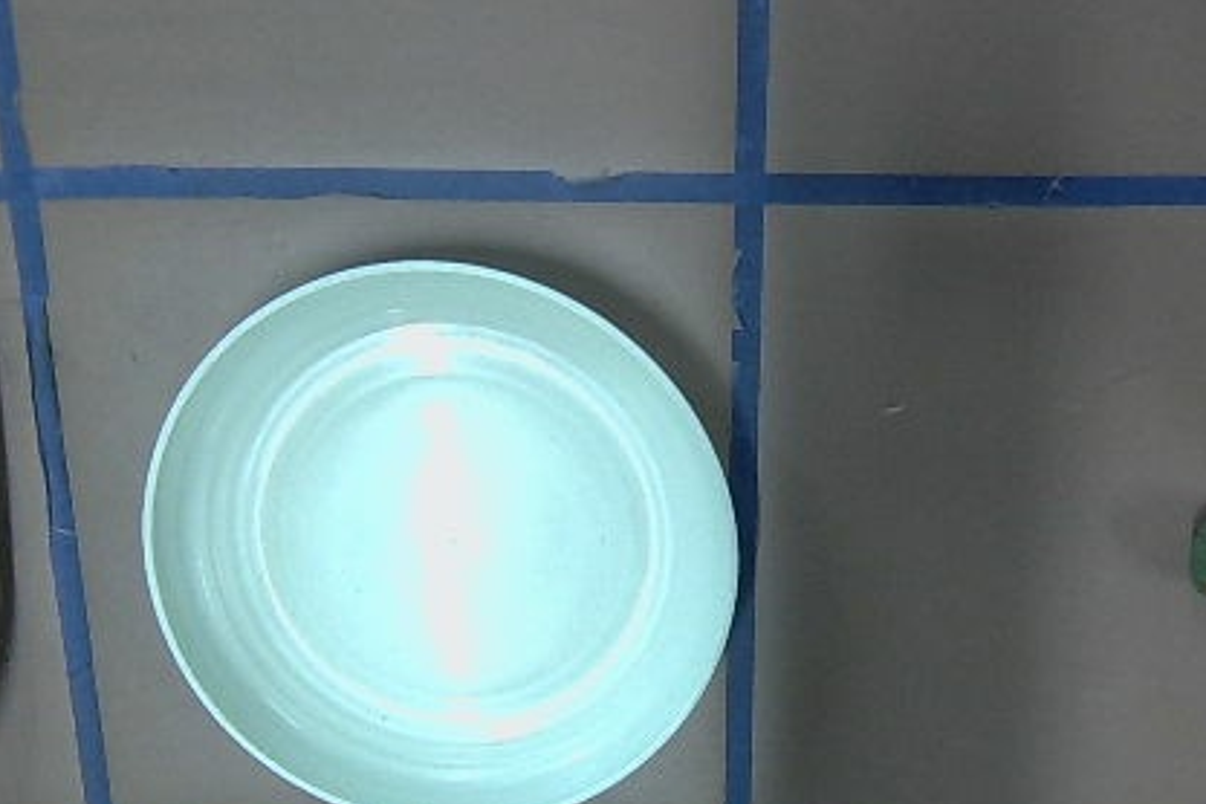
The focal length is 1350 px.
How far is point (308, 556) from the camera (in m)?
0.468
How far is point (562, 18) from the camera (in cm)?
42.5
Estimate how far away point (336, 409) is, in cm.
45.3
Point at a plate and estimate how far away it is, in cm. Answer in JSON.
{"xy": [438, 524], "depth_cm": 46.6}
